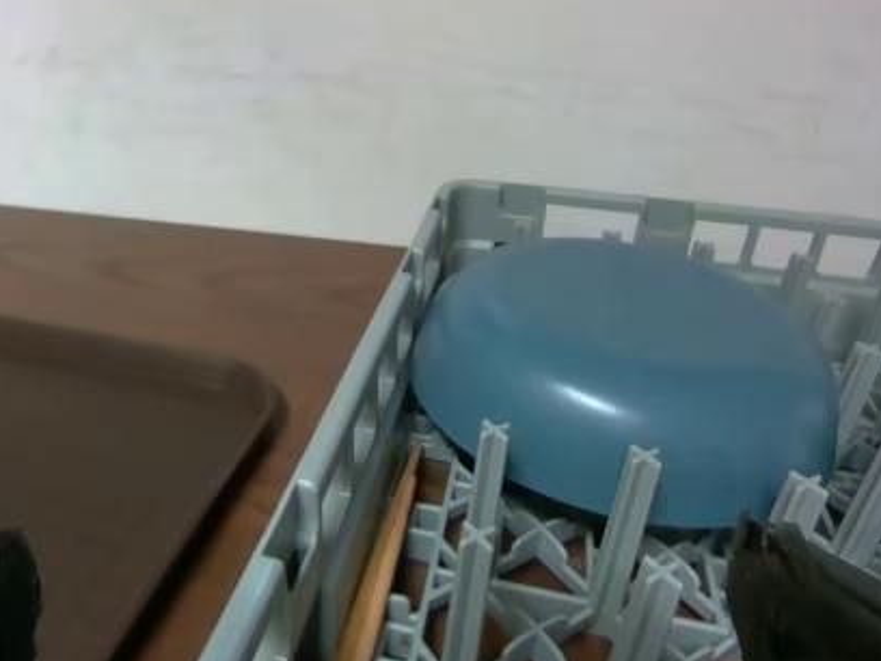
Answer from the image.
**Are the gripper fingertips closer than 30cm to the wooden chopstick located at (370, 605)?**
Yes.

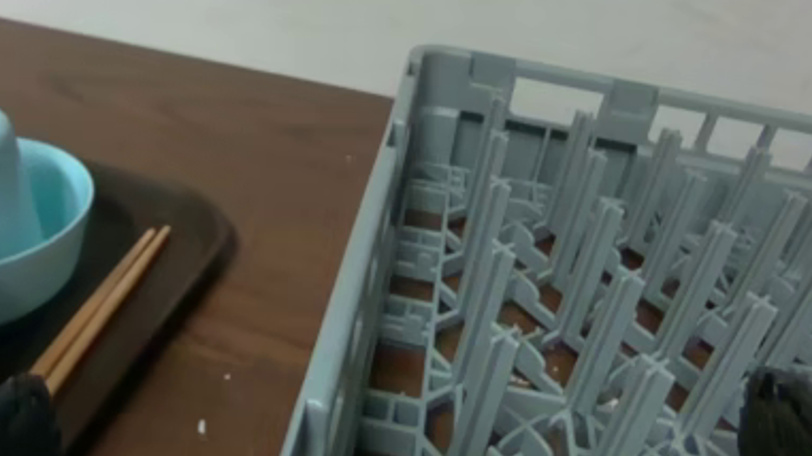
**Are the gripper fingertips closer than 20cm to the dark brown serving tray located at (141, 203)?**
No.

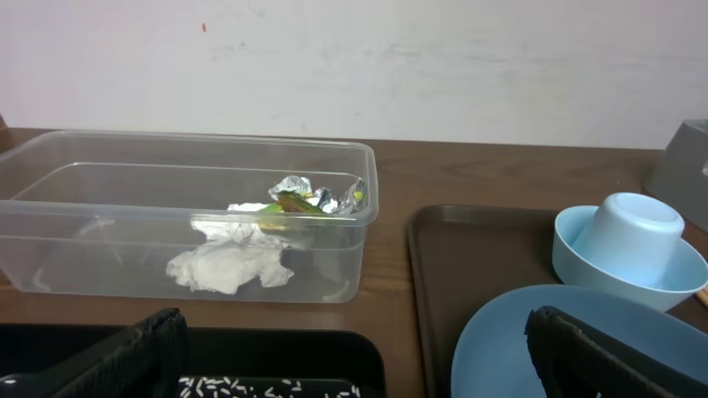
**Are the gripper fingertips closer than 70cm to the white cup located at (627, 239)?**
Yes.

